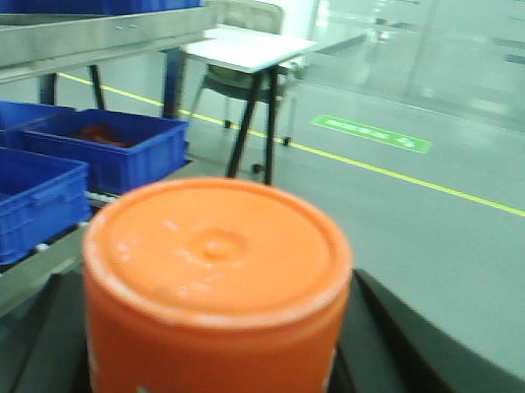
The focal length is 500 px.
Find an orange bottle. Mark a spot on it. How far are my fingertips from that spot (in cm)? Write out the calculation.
Where the fingertips would meet: pixel (201, 292), depth ≈ 12.0 cm
Orange bottle: pixel (217, 276), depth ≈ 8.0 cm
Ahead = object depth − fingertip depth = 8.0 − 12.0 = -4.0 cm
Right of the fingertips ≈ 0.2 cm
Down from the fingertips ≈ -1.3 cm
Total distance = √(ahead² + right² + down²) = √((-4.0)² + 0.2² + (-1.3)²) = 4.2 cm
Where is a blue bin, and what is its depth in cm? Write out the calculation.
Pixel: (120, 170)
Edges: (22, 140), (184, 162)
Size in the image = √((184 − 22)² + (162 − 140)²) = 163 px
Physical size ≈ 56.7 cm
Distance from the camera = focal length × physical size / size in the image = 500 × 56.7 / 163 = 173.9 cm
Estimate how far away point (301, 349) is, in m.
0.075
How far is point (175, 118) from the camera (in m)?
1.943
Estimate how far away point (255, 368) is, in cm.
7.4
